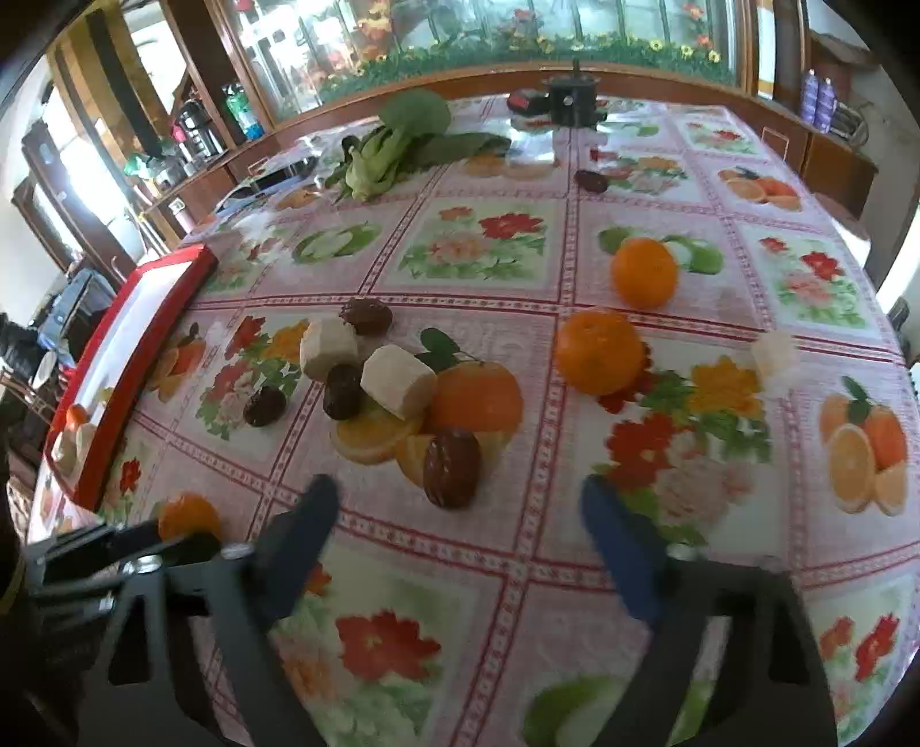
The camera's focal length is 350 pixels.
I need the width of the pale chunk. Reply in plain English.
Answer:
The width across the pale chunk works out to 3.4 cm.
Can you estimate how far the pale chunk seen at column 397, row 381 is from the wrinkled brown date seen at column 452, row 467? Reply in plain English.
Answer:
A string stretched from the wrinkled brown date to the pale chunk would measure 4.2 cm.
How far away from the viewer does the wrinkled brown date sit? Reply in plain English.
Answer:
From the viewpoint of this photo, the wrinkled brown date is 12.5 cm away.
